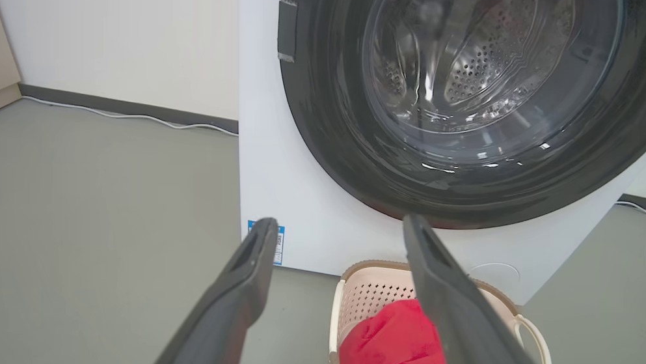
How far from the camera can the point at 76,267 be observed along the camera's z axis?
0.635 meters

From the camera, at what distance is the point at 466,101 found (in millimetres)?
484

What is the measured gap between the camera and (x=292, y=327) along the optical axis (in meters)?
0.585

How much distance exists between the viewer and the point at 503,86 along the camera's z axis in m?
0.469

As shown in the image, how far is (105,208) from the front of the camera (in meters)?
0.778

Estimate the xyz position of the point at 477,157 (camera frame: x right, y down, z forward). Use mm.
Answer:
(250, -40, 502)

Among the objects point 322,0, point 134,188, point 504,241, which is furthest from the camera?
point 134,188

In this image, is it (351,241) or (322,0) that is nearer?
(322,0)

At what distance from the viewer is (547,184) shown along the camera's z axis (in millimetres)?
460

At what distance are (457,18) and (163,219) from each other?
2.386ft

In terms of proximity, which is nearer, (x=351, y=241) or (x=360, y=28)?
(x=360, y=28)

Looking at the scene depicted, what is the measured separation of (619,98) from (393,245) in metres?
0.419

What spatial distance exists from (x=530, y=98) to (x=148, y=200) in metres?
0.847

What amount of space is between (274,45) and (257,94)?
0.236ft

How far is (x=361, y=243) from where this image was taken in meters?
0.619

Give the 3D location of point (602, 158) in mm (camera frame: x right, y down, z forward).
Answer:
(399, -35, 424)

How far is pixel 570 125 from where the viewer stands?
456 mm

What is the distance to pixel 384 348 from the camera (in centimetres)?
49.3

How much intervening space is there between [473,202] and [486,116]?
137 millimetres

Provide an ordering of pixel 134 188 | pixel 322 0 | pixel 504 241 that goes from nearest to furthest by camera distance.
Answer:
pixel 322 0, pixel 504 241, pixel 134 188

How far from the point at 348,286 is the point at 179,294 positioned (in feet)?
1.091

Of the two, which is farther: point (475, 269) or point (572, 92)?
point (475, 269)

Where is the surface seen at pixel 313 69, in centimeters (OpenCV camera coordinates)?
(-1.2, -14.8, 42.9)
